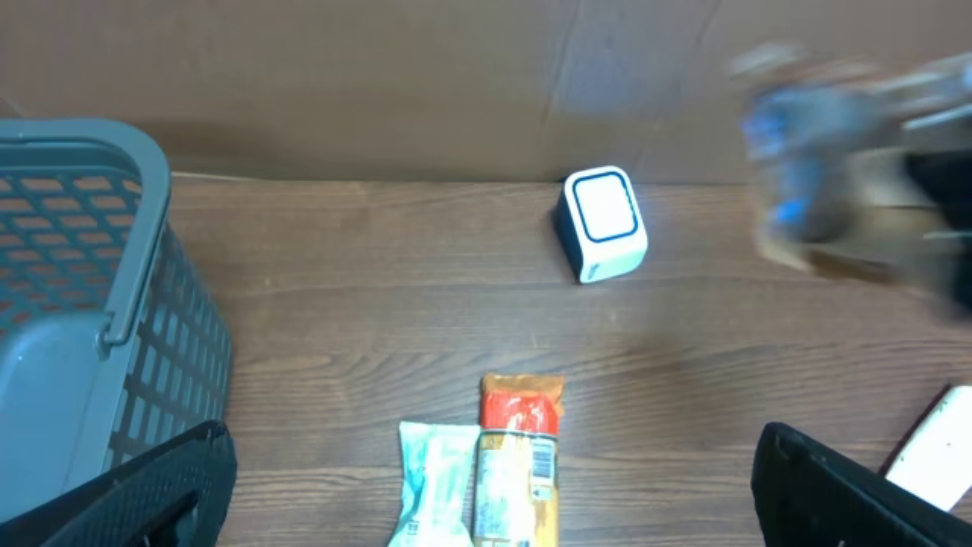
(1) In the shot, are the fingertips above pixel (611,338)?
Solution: no
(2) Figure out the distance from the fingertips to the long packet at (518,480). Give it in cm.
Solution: 44.2cm
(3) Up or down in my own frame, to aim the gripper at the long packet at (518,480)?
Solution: down
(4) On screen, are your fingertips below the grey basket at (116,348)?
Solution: yes
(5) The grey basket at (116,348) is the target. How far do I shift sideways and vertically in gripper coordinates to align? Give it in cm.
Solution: 22.8cm to the left, then 9.9cm down
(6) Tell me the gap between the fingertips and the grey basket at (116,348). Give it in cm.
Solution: 30.5cm
